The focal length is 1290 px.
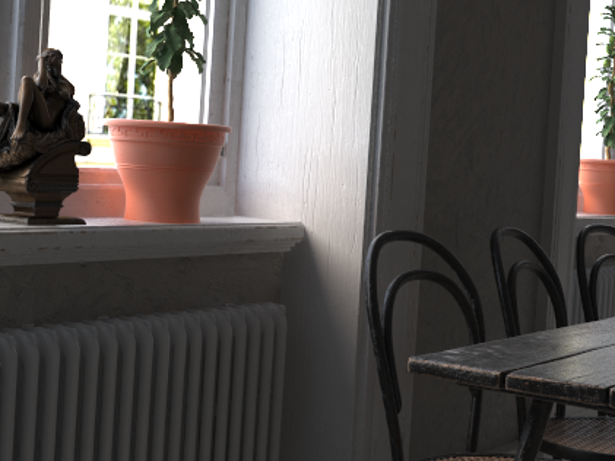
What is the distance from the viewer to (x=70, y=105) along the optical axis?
2.44 metres

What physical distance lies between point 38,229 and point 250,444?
75 centimetres

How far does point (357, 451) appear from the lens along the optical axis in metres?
2.93

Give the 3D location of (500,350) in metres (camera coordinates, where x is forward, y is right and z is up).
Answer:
(2.36, 0.35, -0.22)

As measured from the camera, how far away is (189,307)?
276 centimetres

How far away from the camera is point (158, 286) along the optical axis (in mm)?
2673

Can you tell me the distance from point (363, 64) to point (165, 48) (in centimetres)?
46

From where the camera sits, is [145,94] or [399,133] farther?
[145,94]

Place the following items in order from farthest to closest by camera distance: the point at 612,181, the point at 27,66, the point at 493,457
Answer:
the point at 612,181 > the point at 493,457 > the point at 27,66

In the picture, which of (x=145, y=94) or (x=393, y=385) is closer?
(x=393, y=385)

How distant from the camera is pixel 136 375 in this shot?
8.30 feet

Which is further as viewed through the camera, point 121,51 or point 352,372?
point 121,51

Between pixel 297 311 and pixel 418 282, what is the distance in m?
0.30

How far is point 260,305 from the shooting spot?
2.85 meters

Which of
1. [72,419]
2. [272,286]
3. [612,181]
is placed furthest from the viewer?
[612,181]

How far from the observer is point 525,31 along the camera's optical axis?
3492mm

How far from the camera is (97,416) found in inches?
96.5

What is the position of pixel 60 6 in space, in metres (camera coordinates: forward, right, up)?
(7.46, -1.42, 1.29)

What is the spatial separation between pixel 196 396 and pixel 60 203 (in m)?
0.49

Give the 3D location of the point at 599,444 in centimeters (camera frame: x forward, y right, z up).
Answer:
(296, 67, -49)

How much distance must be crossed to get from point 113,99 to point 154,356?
549 cm

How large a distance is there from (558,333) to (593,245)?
2006 mm

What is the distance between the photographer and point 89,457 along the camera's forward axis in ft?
7.87
